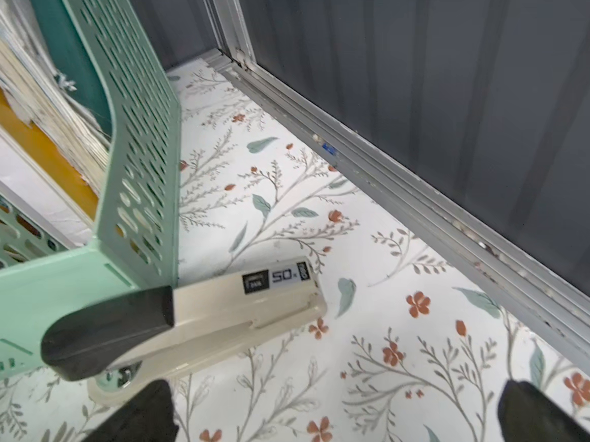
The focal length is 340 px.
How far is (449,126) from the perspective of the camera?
26.3 cm

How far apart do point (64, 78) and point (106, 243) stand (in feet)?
0.301

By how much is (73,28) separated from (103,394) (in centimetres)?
21.8

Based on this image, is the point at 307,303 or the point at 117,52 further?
the point at 117,52

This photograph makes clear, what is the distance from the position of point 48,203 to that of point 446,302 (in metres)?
0.290

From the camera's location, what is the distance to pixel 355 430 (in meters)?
0.200

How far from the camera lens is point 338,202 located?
299mm

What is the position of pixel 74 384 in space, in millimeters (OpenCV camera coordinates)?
(-139, 98, 250)

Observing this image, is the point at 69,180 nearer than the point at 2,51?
No

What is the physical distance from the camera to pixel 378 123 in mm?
351

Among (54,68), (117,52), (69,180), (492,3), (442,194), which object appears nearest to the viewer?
(492,3)

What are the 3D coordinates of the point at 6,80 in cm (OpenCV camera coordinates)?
(-14.2, -6.6, 19.1)

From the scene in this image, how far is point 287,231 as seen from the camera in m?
0.292

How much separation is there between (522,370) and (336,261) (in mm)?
140

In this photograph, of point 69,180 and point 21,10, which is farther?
point 69,180

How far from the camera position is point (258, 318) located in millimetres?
227

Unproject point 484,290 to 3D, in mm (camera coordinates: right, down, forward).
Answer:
(136, 46, 229)

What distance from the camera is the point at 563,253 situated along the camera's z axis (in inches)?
9.03

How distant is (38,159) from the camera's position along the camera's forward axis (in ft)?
0.709

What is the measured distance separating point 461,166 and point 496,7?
12.1 cm

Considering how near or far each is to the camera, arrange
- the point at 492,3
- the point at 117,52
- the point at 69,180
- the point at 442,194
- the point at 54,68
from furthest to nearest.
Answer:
the point at 442,194, the point at 117,52, the point at 69,180, the point at 54,68, the point at 492,3

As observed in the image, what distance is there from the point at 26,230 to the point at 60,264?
98 millimetres

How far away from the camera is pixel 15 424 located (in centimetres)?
24.3
